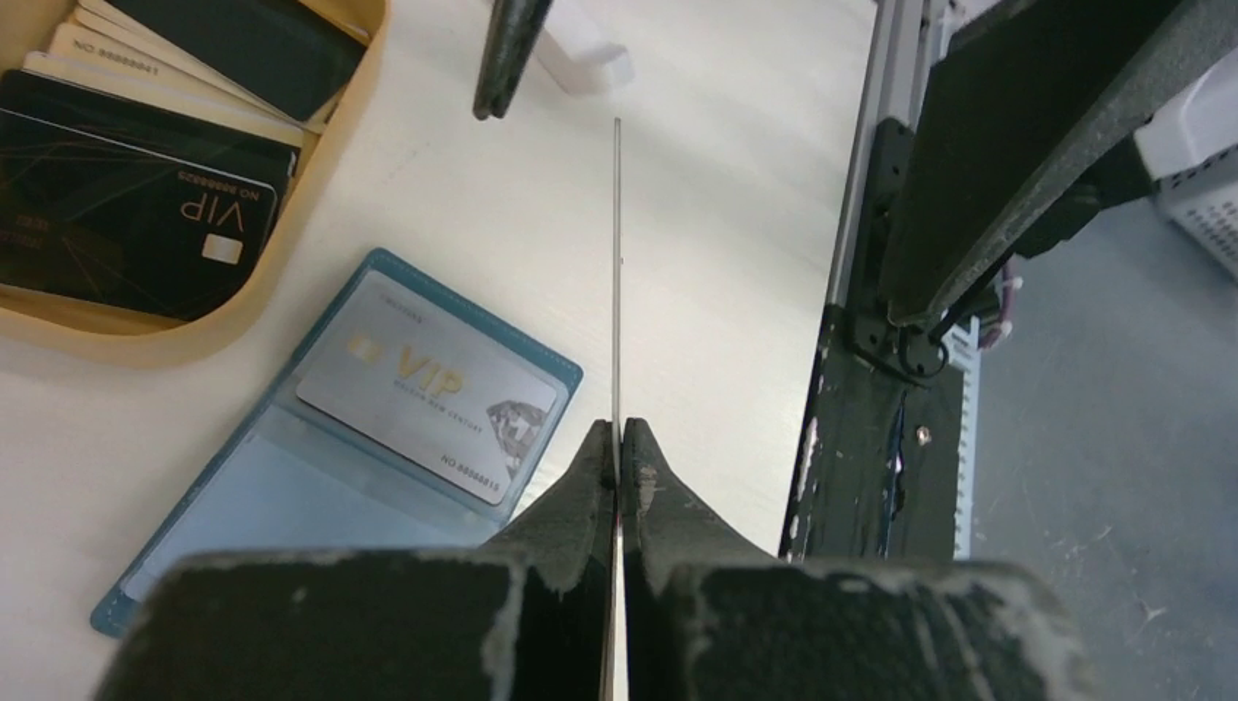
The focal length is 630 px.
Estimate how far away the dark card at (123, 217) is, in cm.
21.4
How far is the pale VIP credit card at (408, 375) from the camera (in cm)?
24.1
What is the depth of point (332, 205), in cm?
26.2
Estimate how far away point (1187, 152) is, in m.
0.278
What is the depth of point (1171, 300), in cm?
59.6
